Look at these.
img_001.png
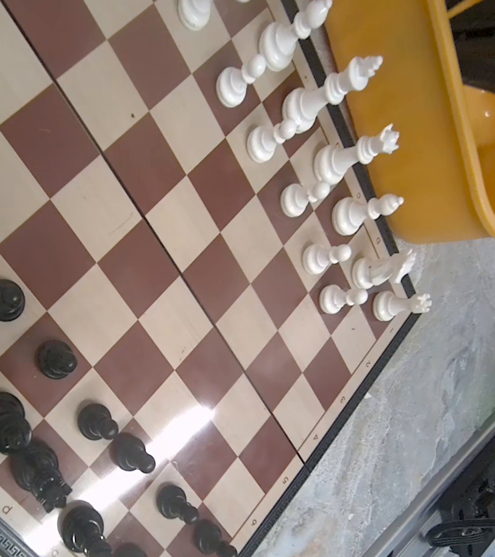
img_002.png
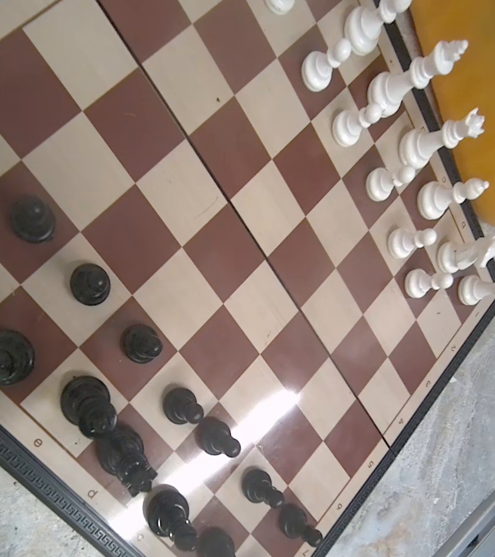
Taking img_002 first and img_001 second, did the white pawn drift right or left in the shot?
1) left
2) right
1)
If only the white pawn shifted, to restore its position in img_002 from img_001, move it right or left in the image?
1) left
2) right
2)
